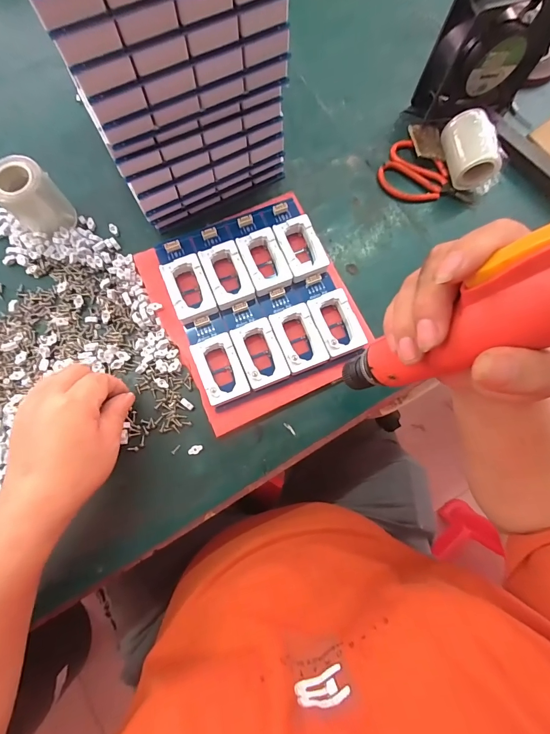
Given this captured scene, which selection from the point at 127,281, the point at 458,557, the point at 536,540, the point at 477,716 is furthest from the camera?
the point at 458,557

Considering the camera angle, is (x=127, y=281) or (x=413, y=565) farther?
(x=127, y=281)

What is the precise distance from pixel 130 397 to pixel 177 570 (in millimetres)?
241

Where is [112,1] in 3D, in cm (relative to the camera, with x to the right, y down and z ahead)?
(-9.9, -22.2, 21.2)

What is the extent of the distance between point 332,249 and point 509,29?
27.7 cm

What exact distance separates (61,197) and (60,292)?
9.9cm

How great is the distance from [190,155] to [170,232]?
87 millimetres

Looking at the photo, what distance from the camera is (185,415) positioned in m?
0.35

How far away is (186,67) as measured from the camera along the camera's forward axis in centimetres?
25.9

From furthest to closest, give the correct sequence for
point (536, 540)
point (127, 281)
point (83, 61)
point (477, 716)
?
point (127, 281) > point (536, 540) > point (83, 61) > point (477, 716)

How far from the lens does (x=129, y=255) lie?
377mm

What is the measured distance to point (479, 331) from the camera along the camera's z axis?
169 millimetres

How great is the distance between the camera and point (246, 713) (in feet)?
0.70

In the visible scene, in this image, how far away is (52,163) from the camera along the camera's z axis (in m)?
0.41

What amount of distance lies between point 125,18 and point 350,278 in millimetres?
270

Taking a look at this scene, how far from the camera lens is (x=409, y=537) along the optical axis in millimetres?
454

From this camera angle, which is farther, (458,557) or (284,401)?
(458,557)

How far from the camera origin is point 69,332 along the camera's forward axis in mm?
357

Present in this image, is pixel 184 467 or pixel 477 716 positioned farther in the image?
pixel 184 467

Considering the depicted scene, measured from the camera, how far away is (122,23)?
22.3 cm

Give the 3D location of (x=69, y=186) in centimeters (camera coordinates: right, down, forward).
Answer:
(-23.7, -20.8, 40.2)

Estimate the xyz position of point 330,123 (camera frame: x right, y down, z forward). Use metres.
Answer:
(0.067, -0.298, 0.426)

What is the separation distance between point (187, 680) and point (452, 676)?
0.566ft
